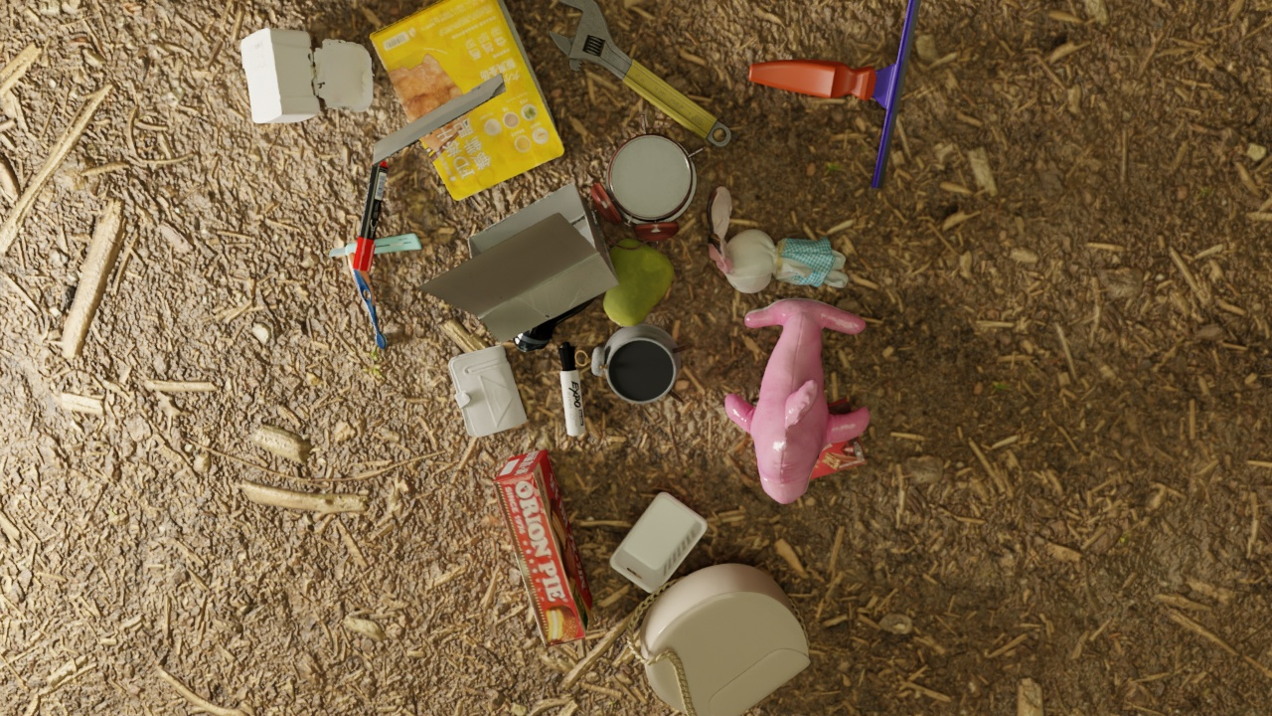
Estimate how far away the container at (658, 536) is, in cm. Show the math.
Edges: (686, 506), (630, 581)
Real size across the line of sight ≈ 12.8 cm
Apparent size = sqrt((686 - 630)^2 + (581 - 506)^2) = 94 px
Focal length ≈ 910 px
Distance from the camera = focal length * real size / apparent size = 910 * 12.8 / 94 = 123.9 cm
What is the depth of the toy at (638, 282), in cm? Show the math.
Edges: (630, 238), (630, 326)
Real size across the line of sight ≈ 11.3 cm
Apparent size = 326 - 238 = 88 px
Distance from the camera = focal length * real size / apparent size = 910 * 11.3 / 88 = 116.9 cm
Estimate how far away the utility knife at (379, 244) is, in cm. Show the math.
Edges: (328, 252), (421, 243)
Real size across the line of sight ≈ 12.4 cm
Apparent size = sqrt((421 - 328)^2 + (252 - 243)^2) = 93 px
Distance from the camera = focal length * real size / apparent size = 910 * 12.4 / 93 = 121.3 cm
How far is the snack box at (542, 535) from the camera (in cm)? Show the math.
Edges: (516, 455), (572, 641)
Real size across the line of sight ≈ 25.9 cm
Apparent size = sqrt((572 - 516)^2 + (641 - 455)^2) = 194 px
Distance from the camera = focal length * real size / apparent size = 910 * 25.9 / 194 = 121.5 cm
